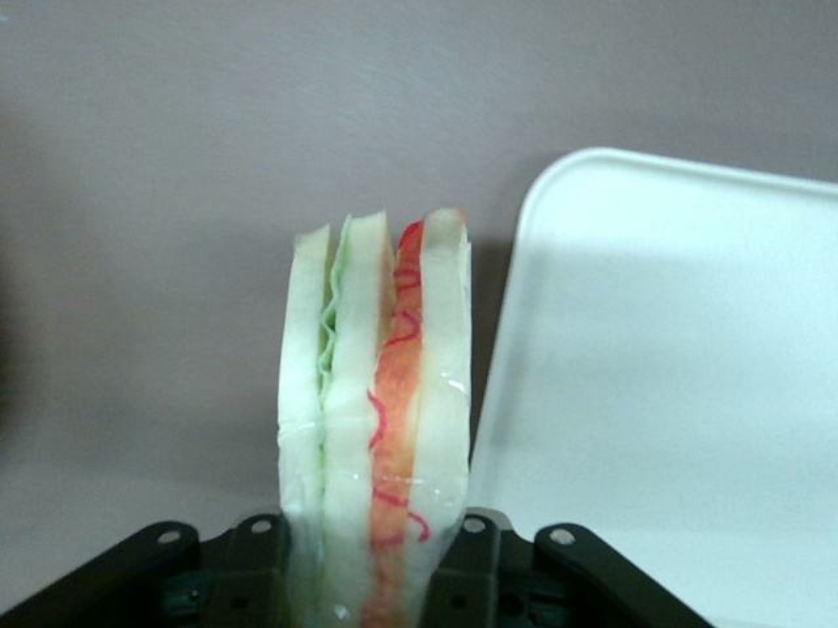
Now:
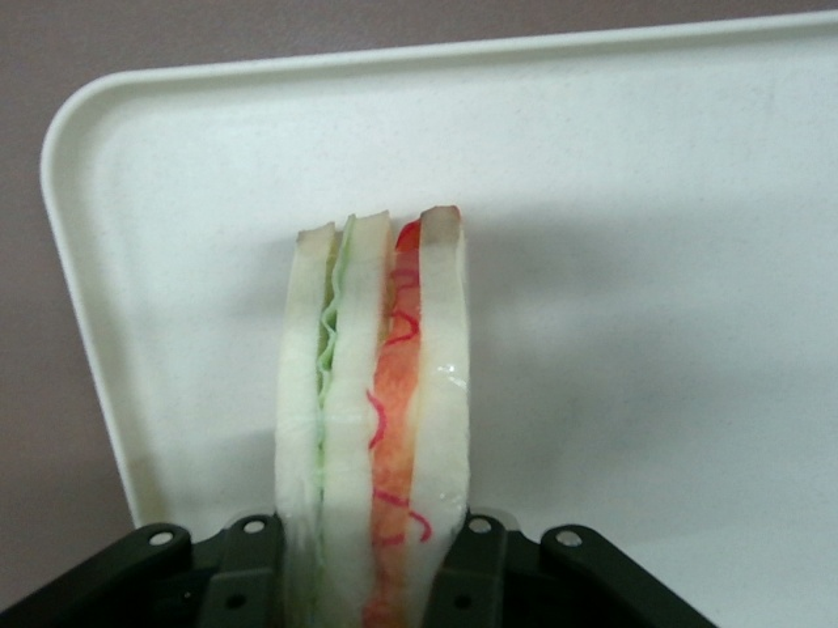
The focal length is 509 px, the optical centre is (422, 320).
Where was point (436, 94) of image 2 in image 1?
[787, 204]
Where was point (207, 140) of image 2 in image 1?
[627, 196]
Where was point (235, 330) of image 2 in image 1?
[589, 325]
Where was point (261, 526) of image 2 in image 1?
on the gripper
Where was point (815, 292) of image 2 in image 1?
out of view
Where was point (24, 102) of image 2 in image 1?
[513, 141]
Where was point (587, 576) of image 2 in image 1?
on the gripper
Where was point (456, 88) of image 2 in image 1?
[802, 202]
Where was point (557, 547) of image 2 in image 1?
on the gripper
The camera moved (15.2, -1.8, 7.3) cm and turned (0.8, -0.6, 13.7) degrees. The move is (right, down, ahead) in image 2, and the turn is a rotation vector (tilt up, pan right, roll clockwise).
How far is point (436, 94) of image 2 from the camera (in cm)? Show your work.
Match in image 1: (787, 204)
Lens distortion: small
Without the rotation = (787, 204) rotated by (-0.8, 0.6, -13.7) degrees = (756, 127)
Parallax in x = 756 − 436 = 320 px
Pixels from centre = 756 − 422 = 334 px
Depth = (focal length × move right − pixels from centre × move ahead) / parallax = (509 × 15.2 − 334 × 7.3) / 320 = (7736.8 − 2438.2) / 320 = 5298.6 / 320 = 16.6 cm
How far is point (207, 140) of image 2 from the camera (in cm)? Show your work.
Match in image 1: (627, 196)
Lens distortion: small
Without the rotation = (627, 196) rotated by (-0.8, 0.6, -13.7) degrees = (598, 157)
Parallax in x = 598 − 207 = 391 px
Pixels from centre = 598 − 422 = 176 px
Depth = (focal length × move right − pixels from centre × move ahead) / parallax = (509 × 15.2 − 176 × 7.3) / 391 = (7736.8 − 1284.8) / 391 = 6452 / 391 = 16.5 cm
